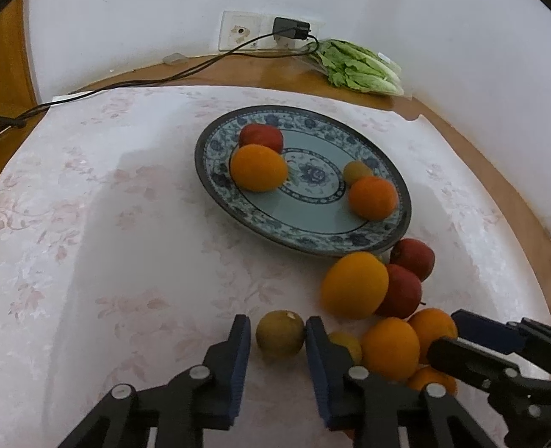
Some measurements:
The distance of the blue patterned plate at (402, 216) from the table at (87, 263) is about 222 mm.
Behind the small greenish-brown round fruit at (281, 334), at a greater camera distance, sits the spot at (392, 240), by 58 mm.
The z-distance from the camera to the spot at (101, 129) is 206 mm.
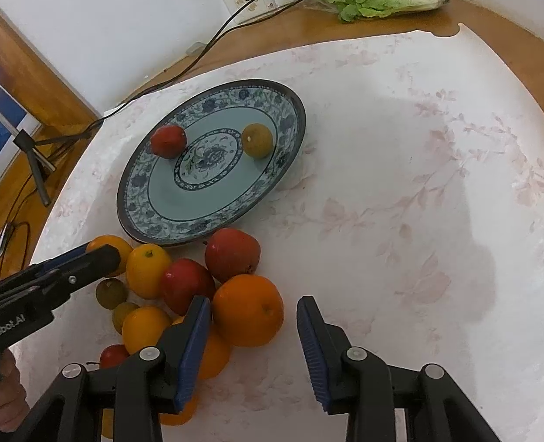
The distance of the small yellow-green fruit at (257, 140) from the blue patterned plate at (290, 108) is about 47 mm.
The z-distance from the camera to the small yellow-green fruit at (257, 140) is 176 mm.
